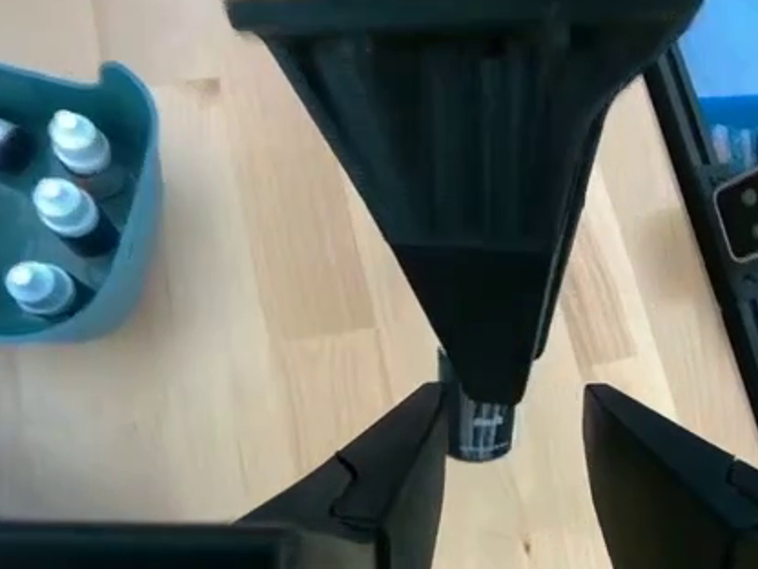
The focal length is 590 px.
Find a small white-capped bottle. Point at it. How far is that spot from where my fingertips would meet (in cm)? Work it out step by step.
Where the fingertips would meet: at (514, 410), depth ≈ 11.0 cm
Small white-capped bottle: at (50, 294), depth ≈ 20.1 cm
Ahead = object depth − fingertip depth = 20.1 − 11.0 = 9.1 cm
Right of the fingertips ≈ -15.1 cm
Down from the fingertips ≈ -2.3 cm
Total distance = √(ahead² + right² + down²) = √(9.1² + (-15.1)² + (-2.3)²) = 17.8 cm
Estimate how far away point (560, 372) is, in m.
0.29
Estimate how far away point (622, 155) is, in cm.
33.7
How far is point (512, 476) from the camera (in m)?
0.27
